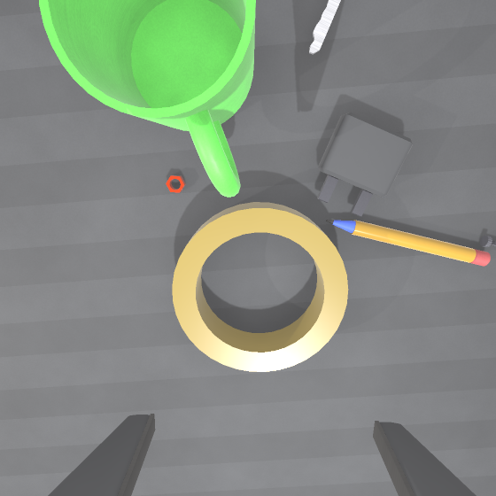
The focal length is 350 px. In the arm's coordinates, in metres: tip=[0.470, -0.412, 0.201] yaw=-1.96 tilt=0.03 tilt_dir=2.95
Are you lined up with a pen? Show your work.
Pen: pixel (414, 242)
Where the gripper would land: (257, 278)
Offset right in the picture ≈ 0.095 m
Offset up in the picture ≈ 0.029 m
Picture right, in the arm's axes = (cos(yaw), sin(yaw)) = (cos(-1.96), sin(-1.96)) = (-0.379, -0.925)
Picture up, in the arm's axes = (-sin(yaw), cos(yaw)) = (0.925, -0.379)
Move = offset right · picture right + offset up · picture up = 0.095 · (-0.379, -0.925) + 0.029 · (0.925, -0.379) = (-0.009, -0.099) m
New position = tip + move = (0.470, -0.412) + (-0.009, -0.099) = (0.461, -0.511) m
Length of the move = √((-0.009)² + (-0.099)²) = 0.099 m
Lined up (within 0.02 m)? 0.099 ≥ 0.02, so no
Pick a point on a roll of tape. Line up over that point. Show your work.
Roll of tape: pixel (267, 344)
Where the gripper would land: (257, 278)
Offset right in the picture ≈ 0.009 m
Offset up in the picture ≈ -0.040 m
Picture right, in the arm's axes = (cos(yaw), sin(yaw)) = (cos(-1.96), sin(-1.96)) = (-0.379, -0.925)
Picture up, in the arm's axes = (-sin(yaw), cos(yaw)) = (0.925, -0.379)
Move = offset right · picture right + offset up · picture up = 0.009 · (-0.379, -0.925) + (-0.040) · (0.925, -0.379) = (-0.040, 0.007) m
New position = tip + move = (0.470, -0.412) + (-0.040, 0.007) = (0.430, -0.405) m
Length of the move = √((-0.040)² + 0.007²) = 0.041 m
Already lined up (within 0.02 m)? 0.041 ≥ 0.02, so no
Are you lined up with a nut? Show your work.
Nut: pixel (171, 187)
Where the gripper would land: (257, 278)
Offset right in the picture ≈ -0.053 m
Offset up in the picture ≈ 0.057 m
Picture right, in the arm's axes = (cos(yaw), sin(yaw)) = (cos(-1.96), sin(-1.96)) = (-0.379, -0.925)
Picture up, in the arm's axes = (-sin(yaw), cos(yaw)) = (0.925, -0.379)
Move = offset right · picture right + offset up · picture up = -0.053 · (-0.379, -0.925) + 0.057 · (0.925, -0.379) = (0.073, 0.027) m
New position = tip + move = (0.470, -0.412) + (0.073, 0.027) = (0.543, -0.385) m
Length of the move = √(0.073² + 0.027²) = 0.078 m
Lined up (within 0.02 m)? 0.078 ≥ 0.02, so no
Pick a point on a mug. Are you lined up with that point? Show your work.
Mug: pixel (163, 64)
Where the gripper would land: (257, 278)
Offset right in the picture ≈ -0.055 m
Offset up in the picture ≈ 0.124 m
Picture right, in the arm's axes = (cos(yaw), sin(yaw)) = (cos(-1.96), sin(-1.96)) = (-0.379, -0.925)
Picture up, in the arm's axes = (-sin(yaw), cos(yaw)) = (0.925, -0.379)
Move = offset right · picture right + offset up · picture up = -0.055 · (-0.379, -0.925) + 0.124 · (0.925, -0.379) = (0.136, 0.004) m
New position = tip + move = (0.470, -0.412) + (0.136, 0.004) = (0.606, -0.408) m
Length of the move = √(0.136² + 0.004²) = 0.136 m
Lined up (within 0.02 m)? 0.136 ≥ 0.02, so no
